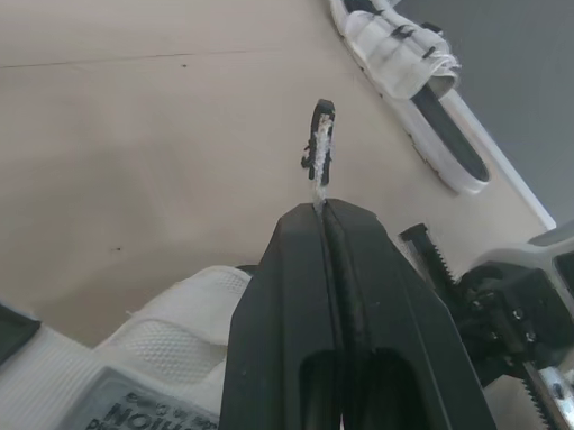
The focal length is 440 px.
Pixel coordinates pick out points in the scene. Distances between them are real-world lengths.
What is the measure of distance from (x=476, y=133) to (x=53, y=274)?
73.9cm

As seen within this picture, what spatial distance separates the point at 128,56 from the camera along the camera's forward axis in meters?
0.222

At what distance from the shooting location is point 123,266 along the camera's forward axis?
0.156 meters

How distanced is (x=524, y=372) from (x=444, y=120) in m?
0.322

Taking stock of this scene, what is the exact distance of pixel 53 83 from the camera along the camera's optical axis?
7.11 inches

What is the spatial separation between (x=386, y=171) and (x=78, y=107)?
24.8cm

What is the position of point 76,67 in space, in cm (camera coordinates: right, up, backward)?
(-9.4, 6.6, -19.4)

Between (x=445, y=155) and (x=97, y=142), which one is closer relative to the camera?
(x=97, y=142)

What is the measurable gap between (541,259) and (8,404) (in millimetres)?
190

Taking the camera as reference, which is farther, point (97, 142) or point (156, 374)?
point (97, 142)

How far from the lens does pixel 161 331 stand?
10.4cm

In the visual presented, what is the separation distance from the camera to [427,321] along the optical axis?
6.4 centimetres

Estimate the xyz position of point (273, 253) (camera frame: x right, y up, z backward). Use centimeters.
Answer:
(-0.2, -0.7, -7.7)

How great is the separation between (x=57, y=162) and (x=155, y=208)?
40 mm

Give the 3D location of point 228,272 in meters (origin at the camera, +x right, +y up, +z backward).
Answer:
(-0.018, -0.017, -0.136)

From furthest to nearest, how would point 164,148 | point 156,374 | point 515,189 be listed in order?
point 515,189 > point 164,148 > point 156,374

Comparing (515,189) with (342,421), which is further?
(515,189)

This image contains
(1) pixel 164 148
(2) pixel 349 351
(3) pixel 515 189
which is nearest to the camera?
(2) pixel 349 351

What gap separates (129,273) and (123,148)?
5.8cm

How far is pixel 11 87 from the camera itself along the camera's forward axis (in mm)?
166

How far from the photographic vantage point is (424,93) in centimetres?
45.6

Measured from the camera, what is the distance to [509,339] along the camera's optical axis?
0.185 metres

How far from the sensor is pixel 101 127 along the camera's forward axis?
0.185 metres
